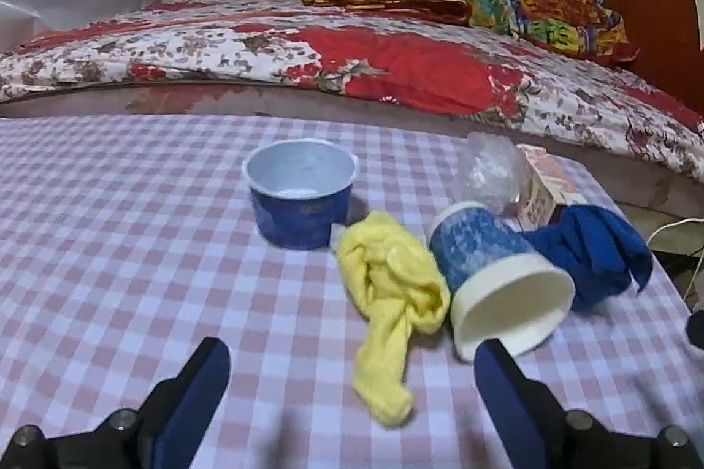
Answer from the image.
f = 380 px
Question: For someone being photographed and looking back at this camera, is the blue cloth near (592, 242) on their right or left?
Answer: Left.

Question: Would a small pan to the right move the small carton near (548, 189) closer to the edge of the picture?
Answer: No.

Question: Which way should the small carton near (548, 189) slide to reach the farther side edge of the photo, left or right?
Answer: Left.

